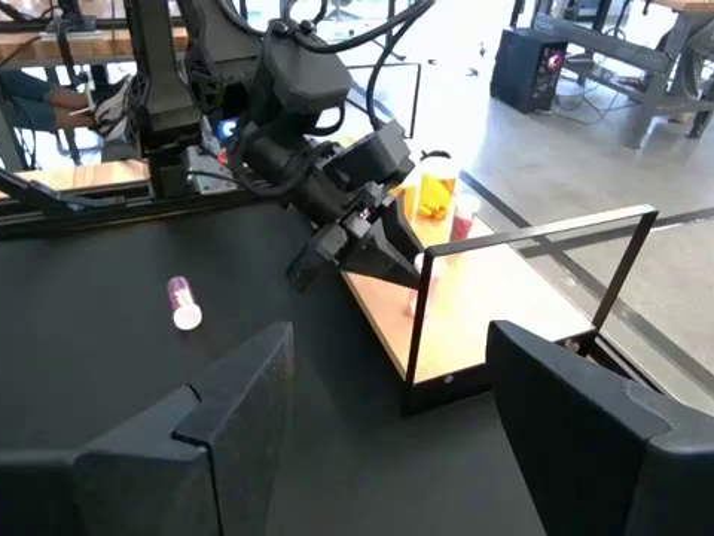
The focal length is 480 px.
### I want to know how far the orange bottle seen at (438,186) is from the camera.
56.7 centimetres

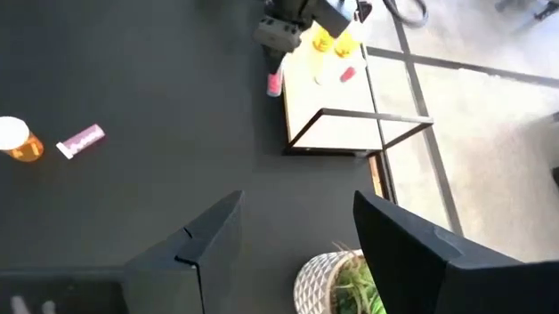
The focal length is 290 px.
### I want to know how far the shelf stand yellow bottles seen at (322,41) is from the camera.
60.0 centimetres

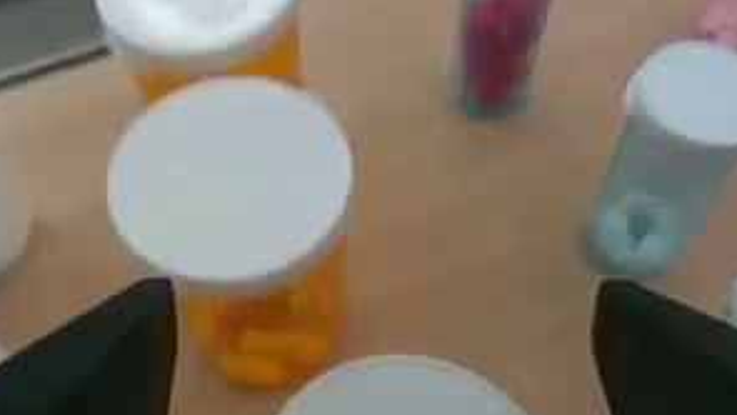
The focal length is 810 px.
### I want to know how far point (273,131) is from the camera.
15.1 centimetres

